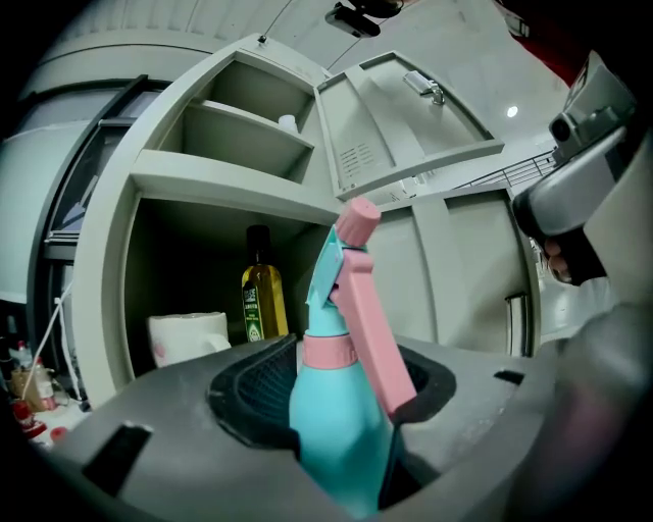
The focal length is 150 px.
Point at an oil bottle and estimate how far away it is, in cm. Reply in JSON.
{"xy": [262, 297], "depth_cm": 18.4}
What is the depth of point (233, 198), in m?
0.14
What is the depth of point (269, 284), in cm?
19.5
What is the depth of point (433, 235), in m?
0.17
